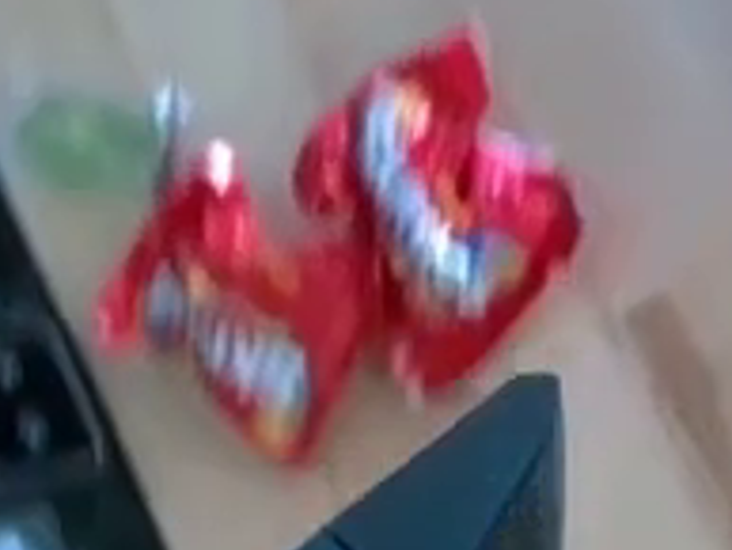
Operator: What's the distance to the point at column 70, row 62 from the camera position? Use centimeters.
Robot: 37.8
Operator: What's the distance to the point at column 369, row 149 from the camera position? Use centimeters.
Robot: 31.6
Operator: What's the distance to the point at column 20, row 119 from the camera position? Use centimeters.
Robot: 38.3
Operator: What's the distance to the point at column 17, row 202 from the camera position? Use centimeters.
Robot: 38.0
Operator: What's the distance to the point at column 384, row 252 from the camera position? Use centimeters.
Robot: 31.7
